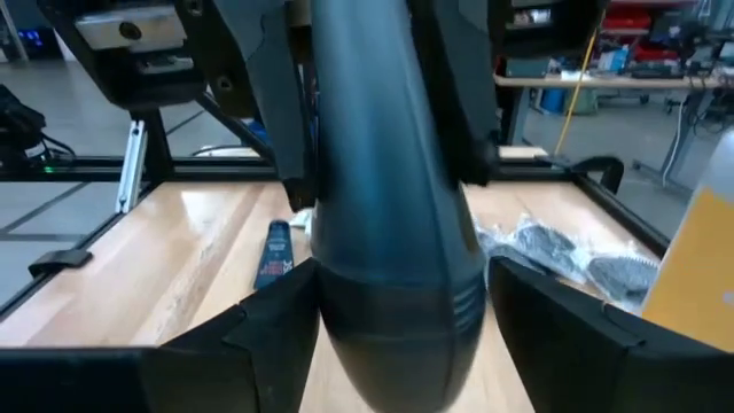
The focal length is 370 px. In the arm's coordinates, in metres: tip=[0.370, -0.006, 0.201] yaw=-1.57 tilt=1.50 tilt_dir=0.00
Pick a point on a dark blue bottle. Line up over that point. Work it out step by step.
Dark blue bottle: at (390, 230)
Spot straight below the gripper: (404, 272)
Error right in the picture ~ -0.006 m
Error up in the picture ~ -0.024 m, ignoring height (the point only appears above the landing spot because of the viewpoint)
Picture right, in the arm's axes = (cos(yaw), sin(yaw)) = (cos(-1.57), sin(-1.57)) = (0.001, -1.000)
Picture up, in the arm's axes = (-sin(yaw), cos(yaw)) = (1.000, 0.001)
Move = error right * picture right + error up * picture up = -0.006 * (0.001, -1.000) + (-0.024) * (1.000, 0.001) = (-0.024, 0.006) m
Goal = tip + move = (0.370, -0.006) + (-0.024, 0.006) = (0.346, 0.000) m
Distance to move = sqrt((-0.024)**2 + 0.006**2) = 0.025 m
Lined up already (within 0.02 m)? 0.025 >= 0.02, so no
